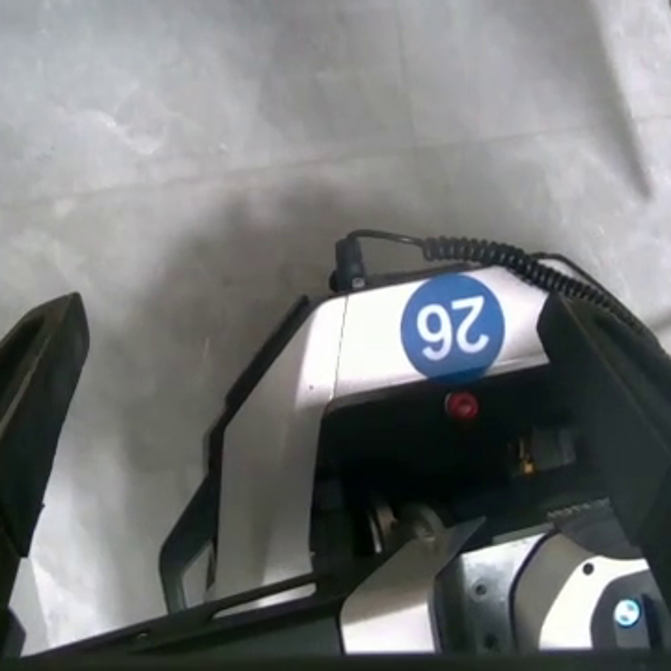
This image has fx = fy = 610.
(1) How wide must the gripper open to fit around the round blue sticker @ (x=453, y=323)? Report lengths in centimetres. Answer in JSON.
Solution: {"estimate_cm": 9.2}
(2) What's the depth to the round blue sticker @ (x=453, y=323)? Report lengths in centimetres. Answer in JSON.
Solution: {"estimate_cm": 53.4}
